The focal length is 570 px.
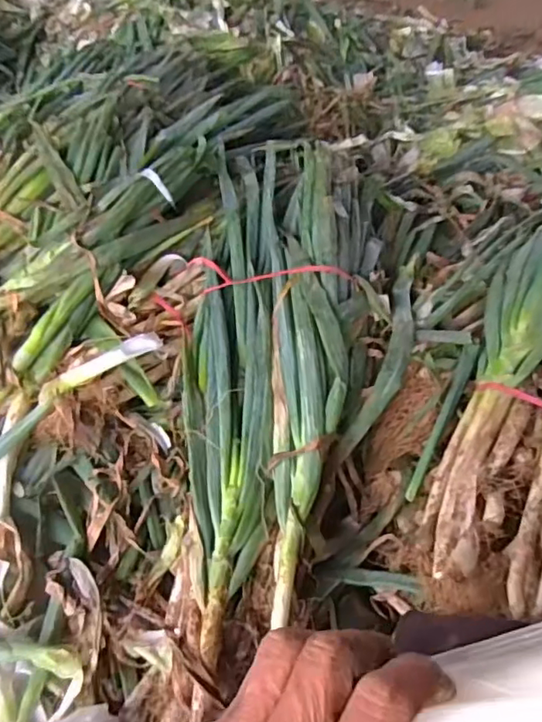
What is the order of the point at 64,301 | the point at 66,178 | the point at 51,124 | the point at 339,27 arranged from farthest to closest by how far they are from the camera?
the point at 339,27
the point at 51,124
the point at 66,178
the point at 64,301

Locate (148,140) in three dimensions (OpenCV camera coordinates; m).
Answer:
(-0.262, -0.466, 1.252)

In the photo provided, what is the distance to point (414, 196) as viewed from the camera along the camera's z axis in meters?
1.38

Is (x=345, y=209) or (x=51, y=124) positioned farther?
(x=51, y=124)

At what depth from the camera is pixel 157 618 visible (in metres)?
0.80

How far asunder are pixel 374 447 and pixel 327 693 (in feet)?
2.54

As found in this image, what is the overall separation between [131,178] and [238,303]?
13.80 inches

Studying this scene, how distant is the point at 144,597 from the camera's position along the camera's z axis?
808 millimetres

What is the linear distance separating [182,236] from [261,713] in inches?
41.87

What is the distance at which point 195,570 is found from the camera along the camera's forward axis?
781 mm

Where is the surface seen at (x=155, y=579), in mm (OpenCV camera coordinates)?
(-175, 329, 836)

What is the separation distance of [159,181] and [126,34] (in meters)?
1.21

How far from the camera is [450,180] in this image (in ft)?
5.16

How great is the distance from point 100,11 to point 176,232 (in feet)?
4.61

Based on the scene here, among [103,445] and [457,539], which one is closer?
[457,539]

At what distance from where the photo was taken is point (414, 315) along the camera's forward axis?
3.258ft

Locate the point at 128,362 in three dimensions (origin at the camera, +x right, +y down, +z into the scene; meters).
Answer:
(-0.251, 0.004, 1.005)

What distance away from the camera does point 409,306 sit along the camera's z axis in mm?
1008

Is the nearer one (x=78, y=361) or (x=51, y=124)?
(x=78, y=361)

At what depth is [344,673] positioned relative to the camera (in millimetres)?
190

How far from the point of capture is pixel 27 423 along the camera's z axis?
955 mm

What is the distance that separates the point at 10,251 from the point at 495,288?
936mm

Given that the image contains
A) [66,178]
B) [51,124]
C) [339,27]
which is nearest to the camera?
[66,178]
